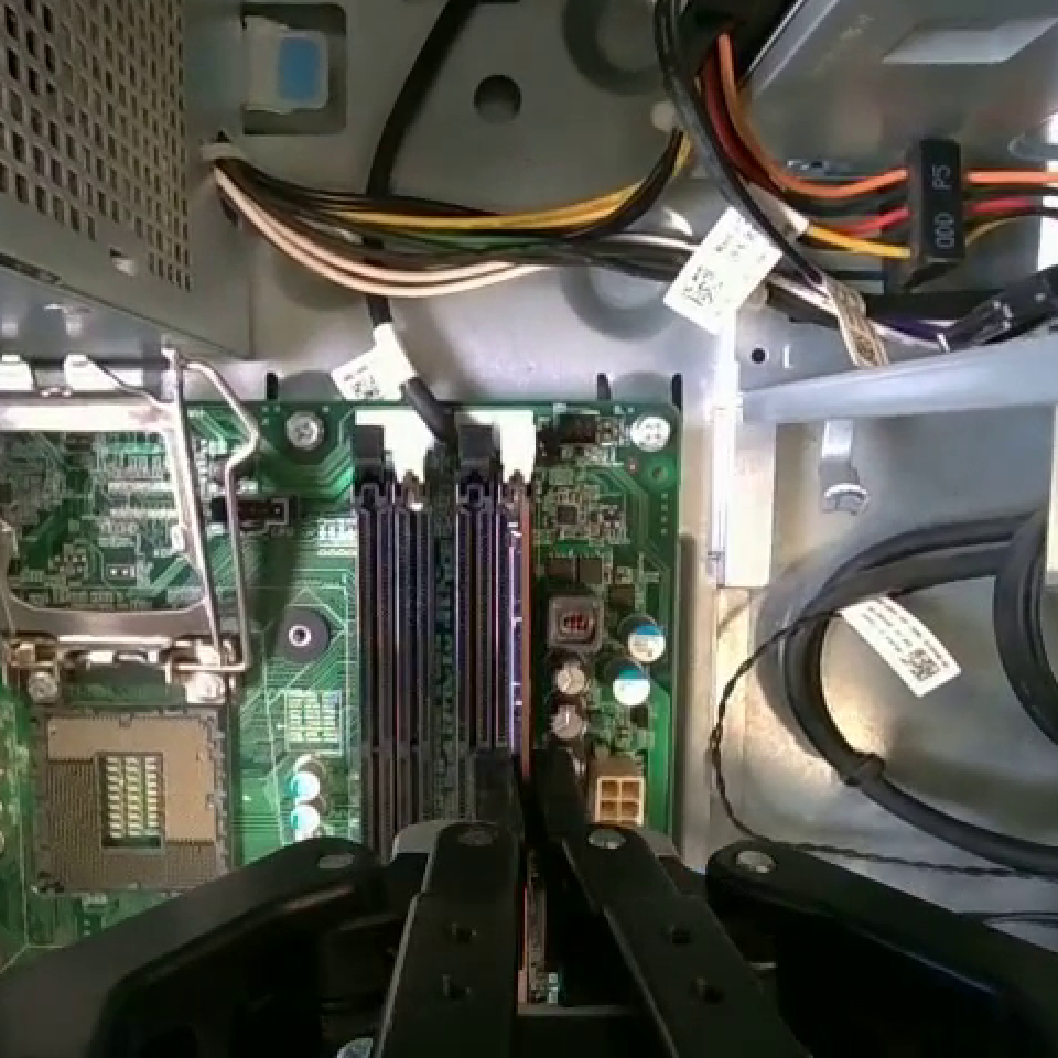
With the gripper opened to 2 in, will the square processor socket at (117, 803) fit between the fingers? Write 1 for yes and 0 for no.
1
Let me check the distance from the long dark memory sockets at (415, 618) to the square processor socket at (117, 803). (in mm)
Around 80 mm, point to point.
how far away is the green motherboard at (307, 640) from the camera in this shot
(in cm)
That's 18.6 cm.
